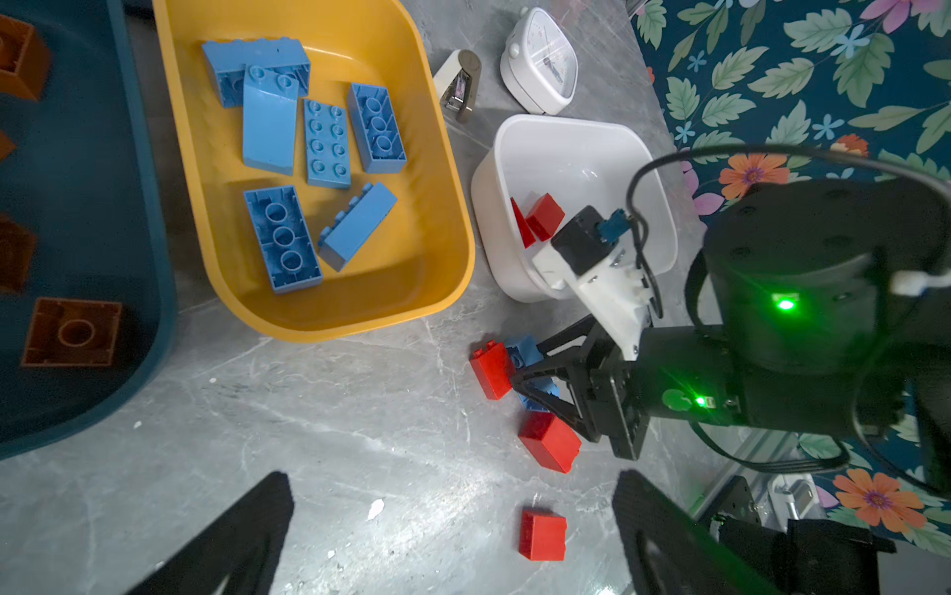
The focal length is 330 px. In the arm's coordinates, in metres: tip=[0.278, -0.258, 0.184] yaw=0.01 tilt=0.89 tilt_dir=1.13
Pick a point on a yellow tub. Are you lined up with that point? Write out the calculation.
Yellow tub: pixel (329, 328)
Where the gripper would land if it went straight down: (348, 441)
Error right in the image: about -0.029 m
Error up in the image: about 0.060 m
Image right, in the arm's axes = (cos(yaw), sin(yaw)) = (cos(0.01), sin(0.01)) = (1.000, 0.010)
Image up, in the arm's axes = (-sin(yaw), cos(yaw)) = (-0.010, 1.000)
Move = error right * image right + error up * image up = -0.029 * (1.000, 0.010) + 0.060 * (-0.010, 1.000) = (-0.030, 0.060) m
New position = tip + move = (0.278, -0.258) + (-0.030, 0.060) = (0.248, -0.198) m
Length of the move = sqrt((-0.030)^2 + 0.060^2) = 0.067 m
Lined up (within 0.02 m)? 0.067 >= 0.02, so no
